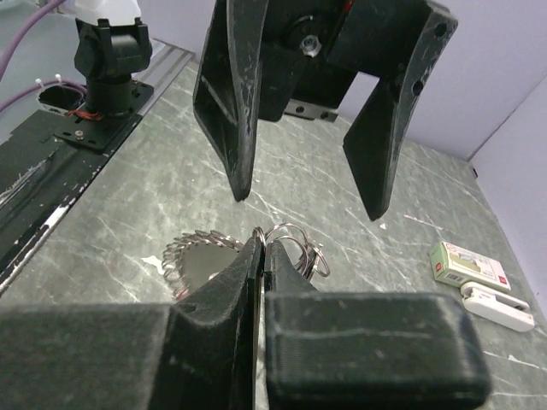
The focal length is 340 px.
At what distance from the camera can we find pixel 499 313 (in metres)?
0.477

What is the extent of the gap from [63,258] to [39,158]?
0.158 meters

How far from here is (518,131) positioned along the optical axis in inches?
28.76

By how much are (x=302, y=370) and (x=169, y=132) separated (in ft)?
1.869

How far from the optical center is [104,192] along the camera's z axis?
17.07 inches

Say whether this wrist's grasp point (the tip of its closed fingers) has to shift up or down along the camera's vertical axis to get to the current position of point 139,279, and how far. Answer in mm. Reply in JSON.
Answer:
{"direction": "down", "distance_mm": 68}

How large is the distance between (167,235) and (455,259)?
0.415 metres

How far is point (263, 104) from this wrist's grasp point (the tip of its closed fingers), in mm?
107

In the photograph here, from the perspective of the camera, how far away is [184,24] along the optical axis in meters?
0.717

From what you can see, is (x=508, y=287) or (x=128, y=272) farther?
(x=508, y=287)

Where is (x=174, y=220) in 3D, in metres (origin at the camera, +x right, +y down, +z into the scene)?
(-0.137, 0.024, 0.438)

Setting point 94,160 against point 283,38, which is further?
point 94,160

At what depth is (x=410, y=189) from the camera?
2.185 ft

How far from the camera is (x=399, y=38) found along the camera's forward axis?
0.199 m

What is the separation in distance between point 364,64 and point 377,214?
0.094 meters

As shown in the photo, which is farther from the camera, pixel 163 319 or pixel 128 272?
pixel 128 272

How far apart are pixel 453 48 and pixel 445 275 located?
18.67 inches

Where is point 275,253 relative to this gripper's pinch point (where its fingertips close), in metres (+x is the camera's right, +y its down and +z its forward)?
(0.002, 0.001, -0.030)

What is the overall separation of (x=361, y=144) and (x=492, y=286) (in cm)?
41.8

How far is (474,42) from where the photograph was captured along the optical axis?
0.671 m

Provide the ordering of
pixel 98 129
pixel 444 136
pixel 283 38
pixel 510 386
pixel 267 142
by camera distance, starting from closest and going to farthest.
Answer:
pixel 283 38 → pixel 510 386 → pixel 98 129 → pixel 267 142 → pixel 444 136

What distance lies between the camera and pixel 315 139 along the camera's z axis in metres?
0.679

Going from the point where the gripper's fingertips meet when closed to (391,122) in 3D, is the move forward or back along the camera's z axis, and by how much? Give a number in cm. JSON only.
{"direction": "forward", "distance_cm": 5.0}

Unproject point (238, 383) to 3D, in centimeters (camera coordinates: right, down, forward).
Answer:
(-0.8, 3.6, 6.6)

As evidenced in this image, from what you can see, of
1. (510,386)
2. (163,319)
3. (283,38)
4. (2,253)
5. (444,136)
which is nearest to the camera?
(163,319)

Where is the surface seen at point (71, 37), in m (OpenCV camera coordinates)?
(-0.405, -0.321, 0.645)

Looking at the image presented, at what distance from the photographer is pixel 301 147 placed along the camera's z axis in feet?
2.111
